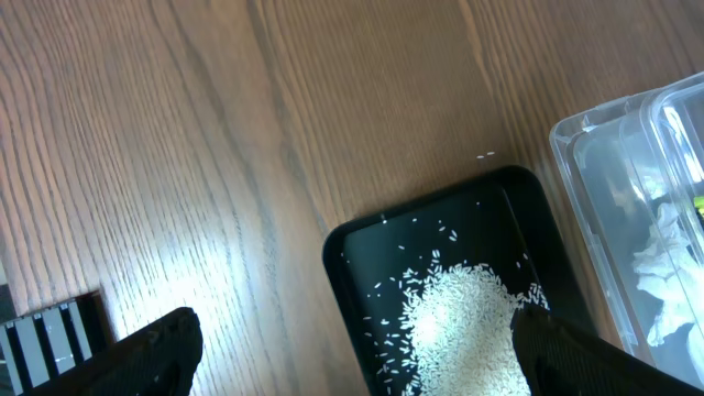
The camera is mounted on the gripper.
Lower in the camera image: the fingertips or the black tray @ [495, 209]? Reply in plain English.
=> In the camera image, the fingertips appear lower than the black tray @ [495, 209].
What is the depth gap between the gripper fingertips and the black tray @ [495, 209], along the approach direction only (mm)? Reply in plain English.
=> Looking down the gripper's axis, the fingertips are behind the black tray @ [495, 209] by 215 mm.
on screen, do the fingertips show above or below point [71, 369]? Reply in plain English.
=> The fingertips appear above point [71, 369] in the camera image.
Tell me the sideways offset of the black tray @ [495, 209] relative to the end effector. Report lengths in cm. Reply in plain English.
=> To be in line with the black tray @ [495, 209], the fingertips should slide 12.8 cm right.
